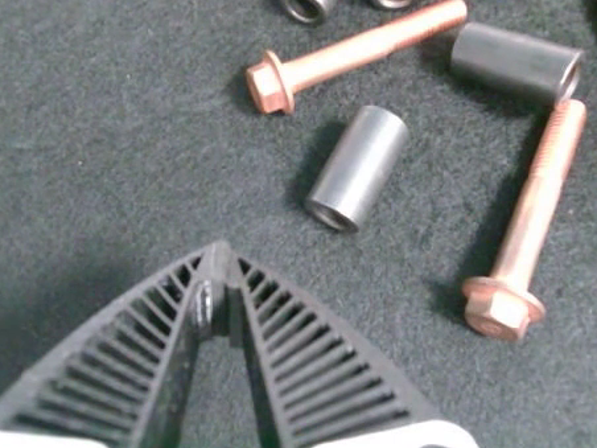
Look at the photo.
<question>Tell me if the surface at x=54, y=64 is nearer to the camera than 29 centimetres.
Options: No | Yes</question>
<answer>Yes</answer>
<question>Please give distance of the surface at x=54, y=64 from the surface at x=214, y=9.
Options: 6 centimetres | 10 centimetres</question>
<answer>6 centimetres</answer>
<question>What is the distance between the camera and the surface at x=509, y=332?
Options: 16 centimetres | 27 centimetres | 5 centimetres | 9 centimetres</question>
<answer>16 centimetres</answer>
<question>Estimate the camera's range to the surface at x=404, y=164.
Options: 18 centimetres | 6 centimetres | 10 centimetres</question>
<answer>18 centimetres</answer>
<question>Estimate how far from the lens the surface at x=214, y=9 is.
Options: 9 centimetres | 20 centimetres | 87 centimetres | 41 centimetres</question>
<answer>20 centimetres</answer>
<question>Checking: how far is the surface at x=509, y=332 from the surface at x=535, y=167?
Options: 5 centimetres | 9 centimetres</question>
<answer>5 centimetres</answer>
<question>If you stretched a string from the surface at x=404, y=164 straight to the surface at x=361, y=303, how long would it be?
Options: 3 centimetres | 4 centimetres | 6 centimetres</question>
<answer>4 centimetres</answer>
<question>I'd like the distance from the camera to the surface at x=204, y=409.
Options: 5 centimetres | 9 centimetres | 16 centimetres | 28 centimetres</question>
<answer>16 centimetres</answer>
